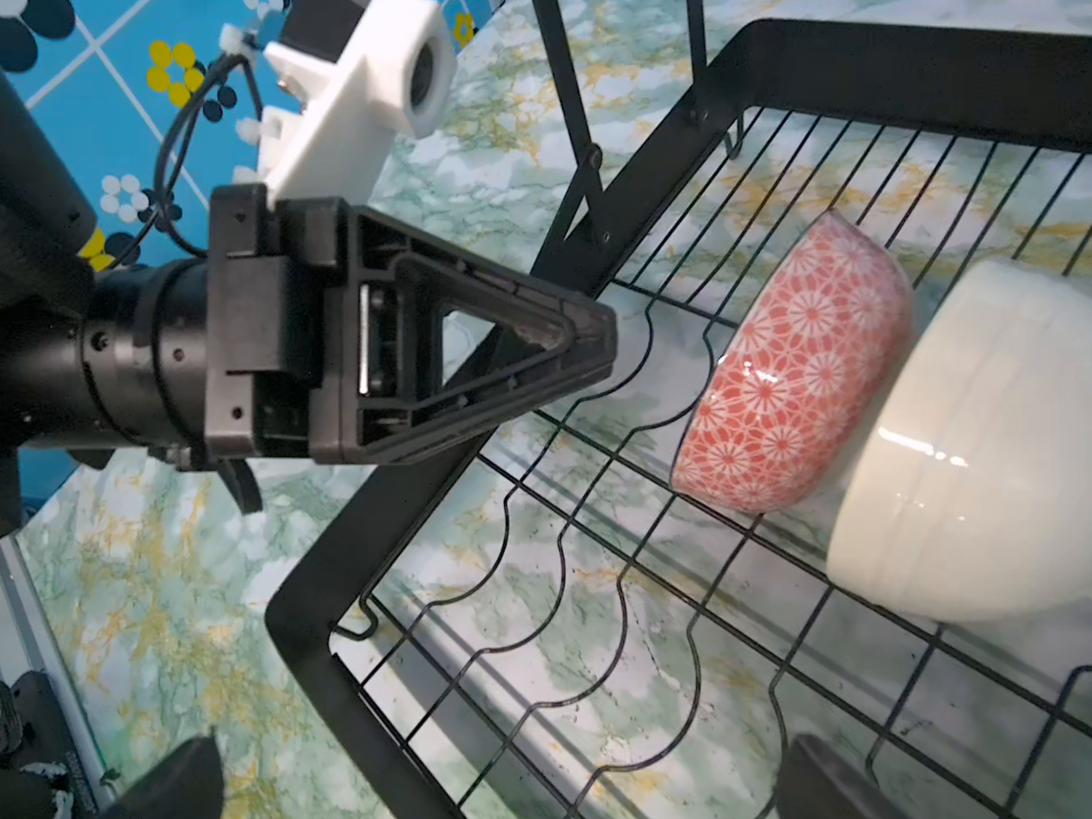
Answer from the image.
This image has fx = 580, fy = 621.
[INFO] the pink bowl @ column 821, row 341_width (centimetres): 4.8
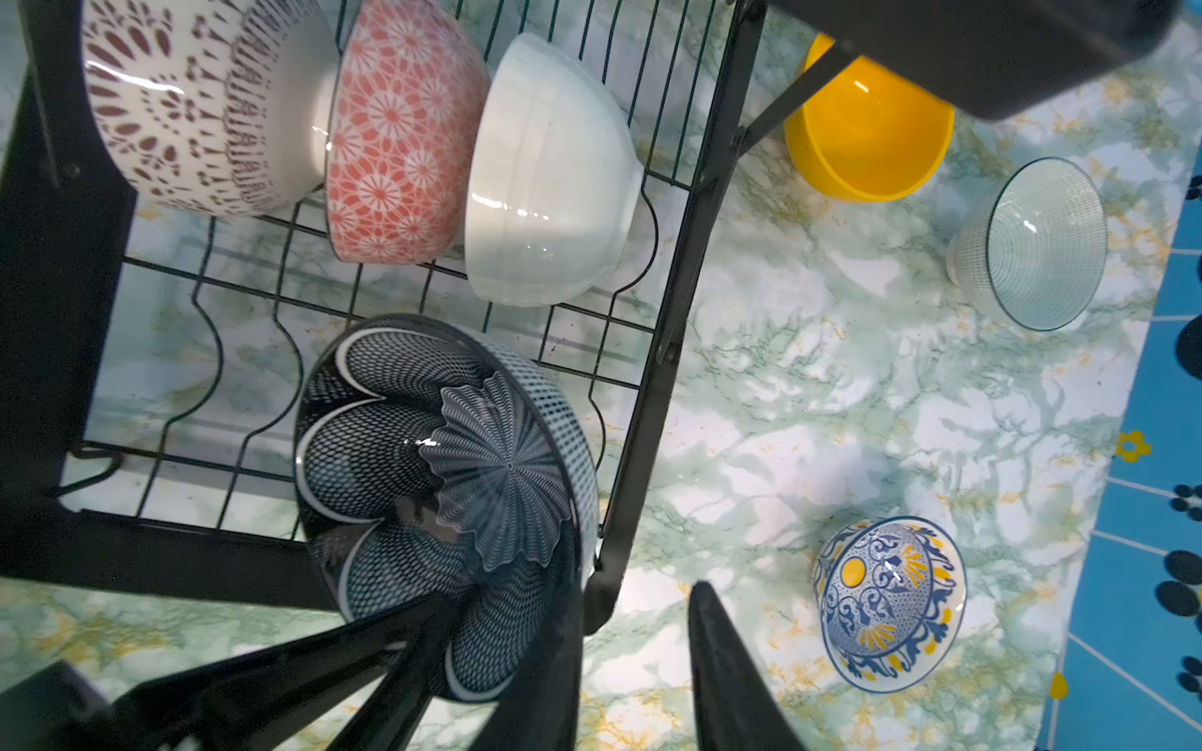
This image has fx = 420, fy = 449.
[INFO] the cream-white bowl @ column 557, row 170_width (centimetres): 7.3
